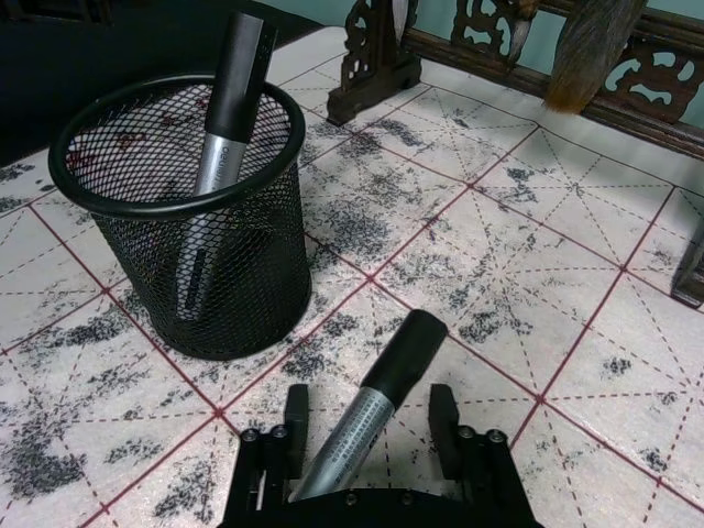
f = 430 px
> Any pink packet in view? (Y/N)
N.
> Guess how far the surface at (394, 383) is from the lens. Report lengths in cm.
18.1 centimetres.
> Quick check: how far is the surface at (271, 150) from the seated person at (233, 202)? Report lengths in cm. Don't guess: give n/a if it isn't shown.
n/a
